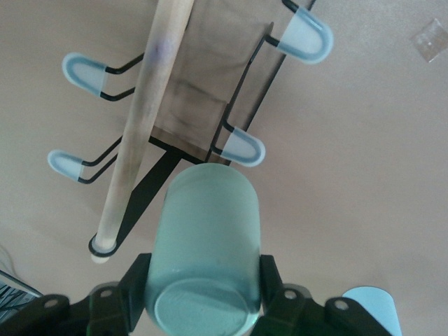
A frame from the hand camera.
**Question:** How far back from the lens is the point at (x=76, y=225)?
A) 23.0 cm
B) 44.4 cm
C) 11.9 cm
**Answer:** B

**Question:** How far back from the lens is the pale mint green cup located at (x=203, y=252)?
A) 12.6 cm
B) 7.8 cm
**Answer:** A

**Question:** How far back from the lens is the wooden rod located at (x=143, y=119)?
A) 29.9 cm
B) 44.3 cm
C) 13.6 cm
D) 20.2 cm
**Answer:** C

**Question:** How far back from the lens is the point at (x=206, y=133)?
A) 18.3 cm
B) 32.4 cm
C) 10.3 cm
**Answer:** B

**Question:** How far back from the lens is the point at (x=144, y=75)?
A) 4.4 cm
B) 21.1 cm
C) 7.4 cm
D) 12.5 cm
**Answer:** D

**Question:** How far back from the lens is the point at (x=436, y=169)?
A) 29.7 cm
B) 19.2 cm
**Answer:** A

